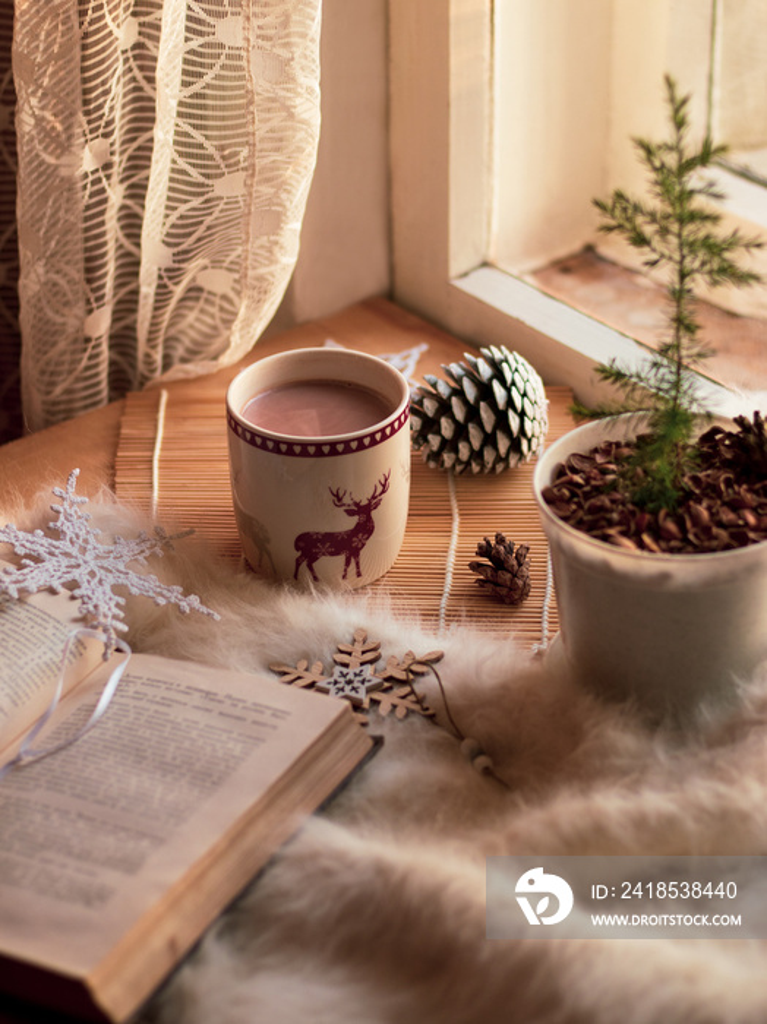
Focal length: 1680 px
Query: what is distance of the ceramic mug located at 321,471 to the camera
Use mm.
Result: 724 millimetres
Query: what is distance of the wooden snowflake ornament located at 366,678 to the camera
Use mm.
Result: 711 millimetres
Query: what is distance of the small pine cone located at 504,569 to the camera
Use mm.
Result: 762 millimetres
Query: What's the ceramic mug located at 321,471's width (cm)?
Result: 7.9 centimetres
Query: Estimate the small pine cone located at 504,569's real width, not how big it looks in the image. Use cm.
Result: 2.6 centimetres
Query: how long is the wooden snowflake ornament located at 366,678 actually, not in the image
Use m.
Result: 0.068 metres
